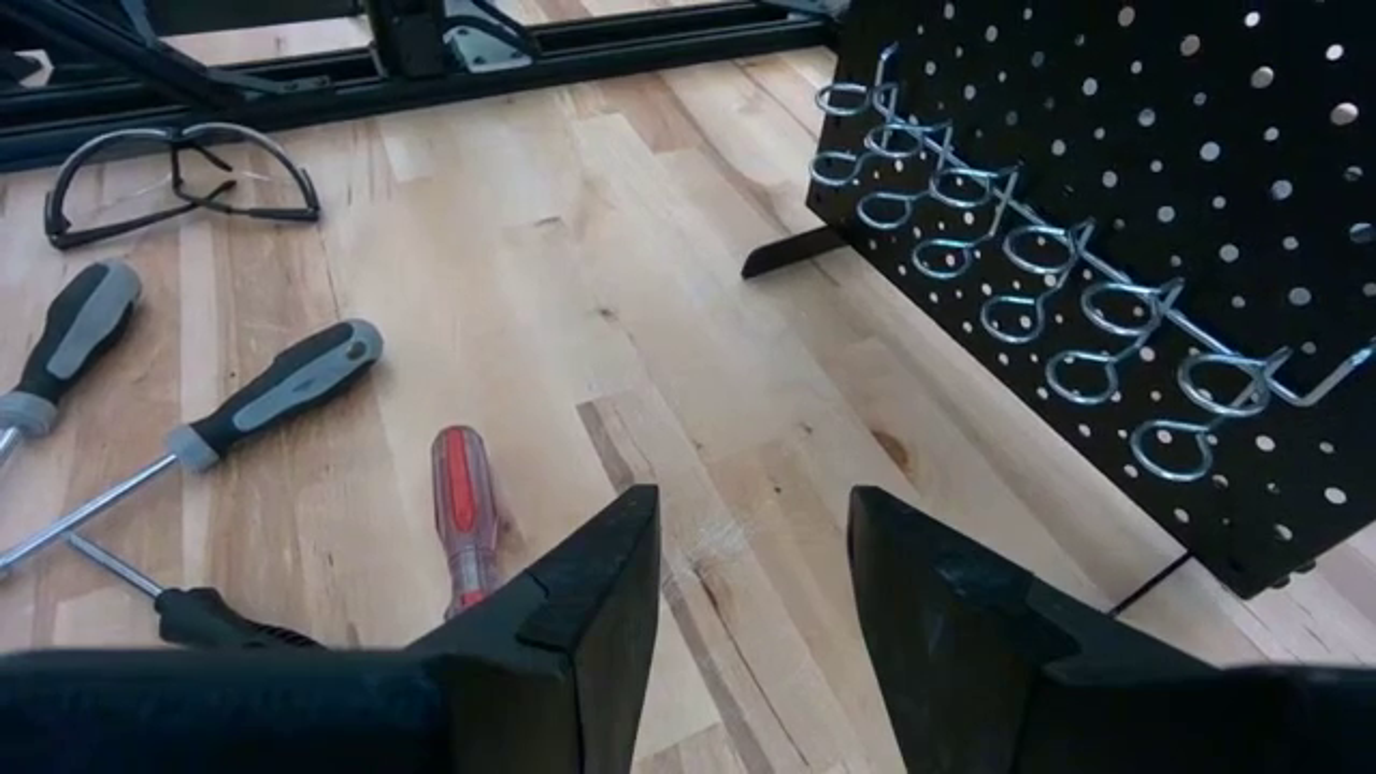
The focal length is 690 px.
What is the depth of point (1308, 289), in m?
0.228
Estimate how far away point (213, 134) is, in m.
0.463
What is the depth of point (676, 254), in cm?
43.2
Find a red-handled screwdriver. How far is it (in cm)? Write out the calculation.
Pixel: (465, 506)
Endpoints: (436, 523), (496, 516)
Apparent span = √((496 - 436)² + (523 - 516)²) = 60 px
Actual span ≈ 2.5 cm
Depth = focal length × actual span / apparent span = 690 × 2.5 / 60 = 28.8 cm
